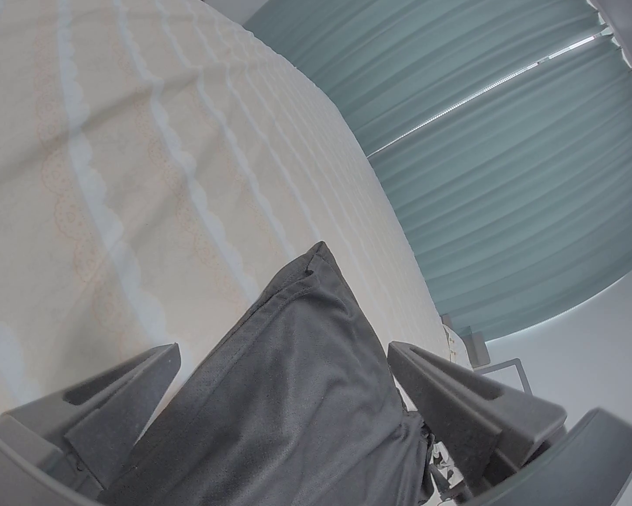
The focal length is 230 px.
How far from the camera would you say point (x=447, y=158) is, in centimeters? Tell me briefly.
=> Seen from the camera, point (x=447, y=158) lies at a depth of 130.9 cm.
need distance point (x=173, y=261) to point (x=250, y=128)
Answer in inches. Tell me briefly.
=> The 3D distance between point (x=173, y=261) and point (x=250, y=128) comes to 8.4 in.
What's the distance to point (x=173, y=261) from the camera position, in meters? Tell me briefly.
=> Seen from the camera, point (x=173, y=261) lies at a depth of 0.123 m.
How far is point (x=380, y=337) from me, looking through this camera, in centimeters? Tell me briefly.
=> Point (x=380, y=337) lies at roughly 36.8 cm from the camera.
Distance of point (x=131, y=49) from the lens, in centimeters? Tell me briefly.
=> The distance between the lens and point (x=131, y=49) is 12.0 cm.
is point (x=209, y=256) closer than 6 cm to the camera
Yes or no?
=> no
